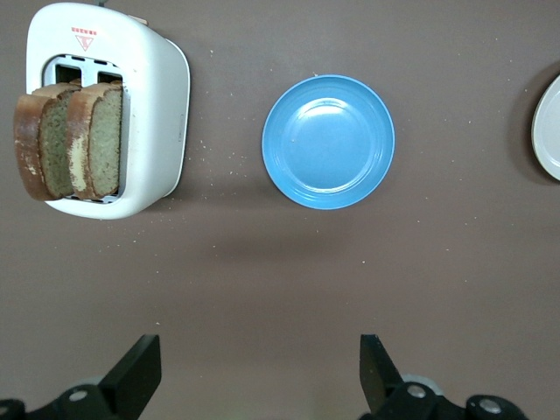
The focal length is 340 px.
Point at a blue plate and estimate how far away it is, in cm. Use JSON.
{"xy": [329, 131], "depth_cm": 51.9}
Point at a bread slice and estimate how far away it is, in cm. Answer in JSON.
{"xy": [96, 107], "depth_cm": 29.8}
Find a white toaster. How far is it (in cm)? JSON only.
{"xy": [94, 44], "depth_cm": 33.6}
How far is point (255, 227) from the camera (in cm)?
56.4
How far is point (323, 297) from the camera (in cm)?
60.2
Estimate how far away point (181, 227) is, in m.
0.560
